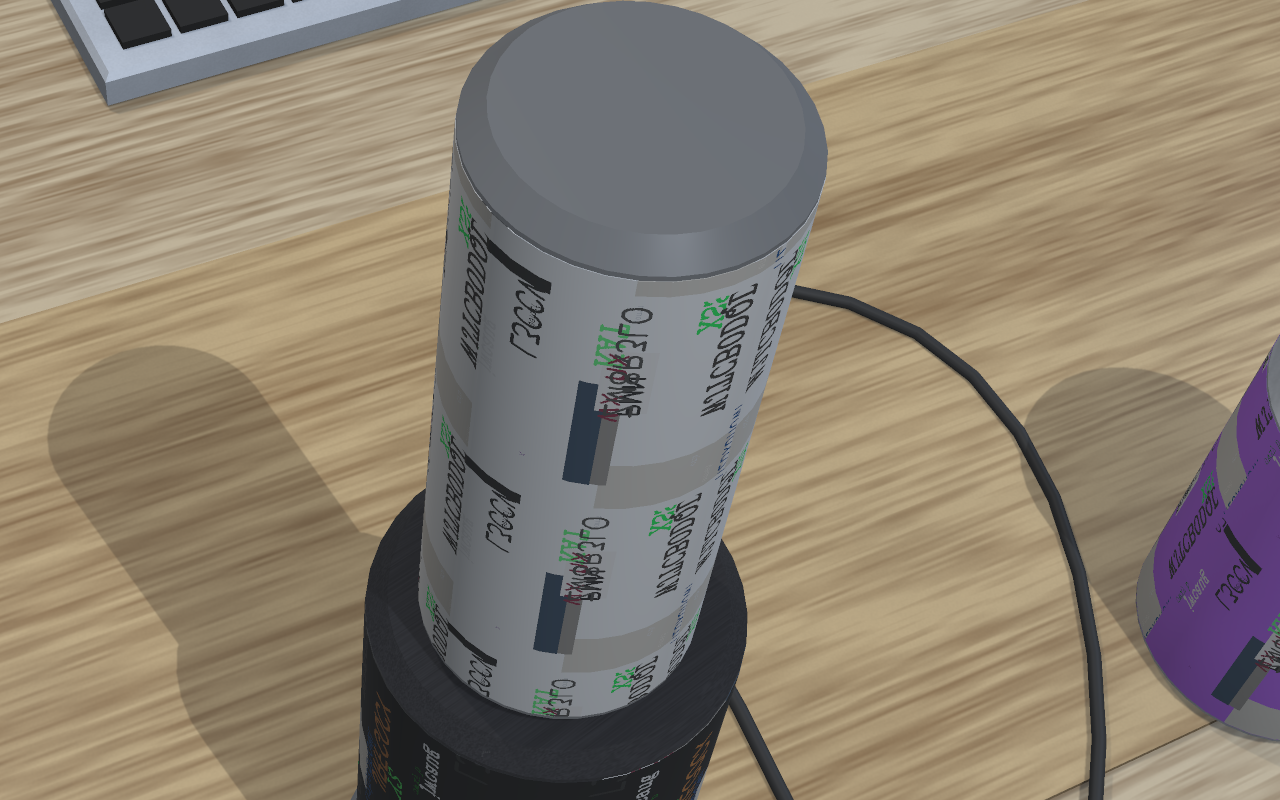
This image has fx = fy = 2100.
<question>Give me the depth of the can near x=604, y=342.
1) 29 centimetres
2) 52 centimetres</question>
<answer>1</answer>
<question>Give me the depth of point x=817, y=686.
1) 56 centimetres
2) 37 centimetres</question>
<answer>1</answer>
<question>Give me the depth of point x=1182, y=643.
1) 27 centimetres
2) 56 centimetres
3) 117 centimetres
4) 13 centimetres</question>
<answer>2</answer>
<question>Give me the depth of point x=357, y=648.
1) 117 centimetres
2) 80 centimetres
3) 55 centimetres</question>
<answer>3</answer>
